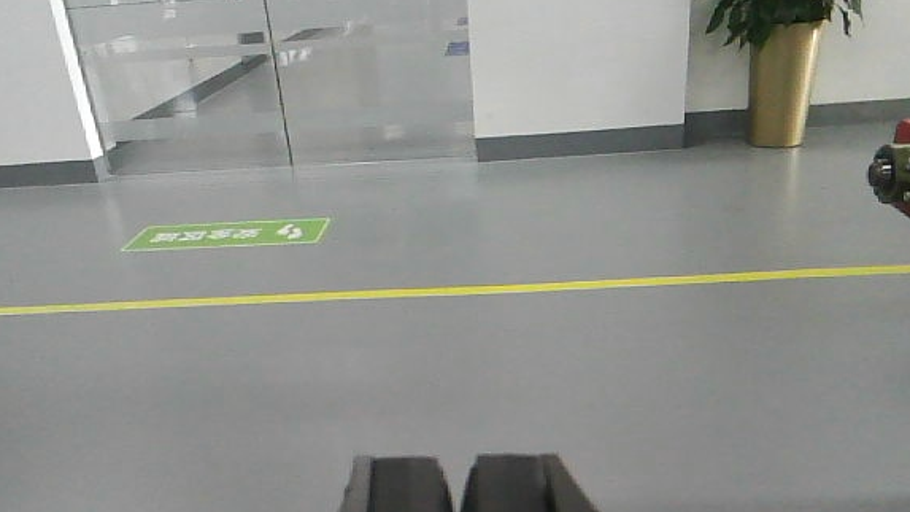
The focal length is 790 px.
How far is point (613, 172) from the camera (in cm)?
324.6
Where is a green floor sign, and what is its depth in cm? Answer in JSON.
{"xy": [267, 231], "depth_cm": 294.0}
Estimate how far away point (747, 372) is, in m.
1.805
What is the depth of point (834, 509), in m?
1.386
